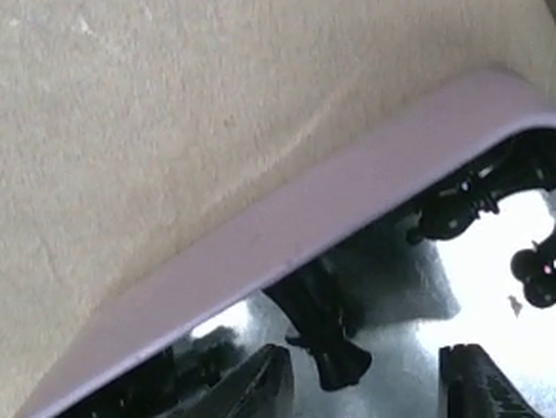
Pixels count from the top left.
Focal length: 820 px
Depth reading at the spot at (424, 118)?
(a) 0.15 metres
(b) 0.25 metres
a
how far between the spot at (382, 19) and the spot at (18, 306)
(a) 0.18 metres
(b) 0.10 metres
b
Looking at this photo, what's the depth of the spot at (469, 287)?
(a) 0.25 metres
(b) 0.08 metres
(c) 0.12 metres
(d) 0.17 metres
d
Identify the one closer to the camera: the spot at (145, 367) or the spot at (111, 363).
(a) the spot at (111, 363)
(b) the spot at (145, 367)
a
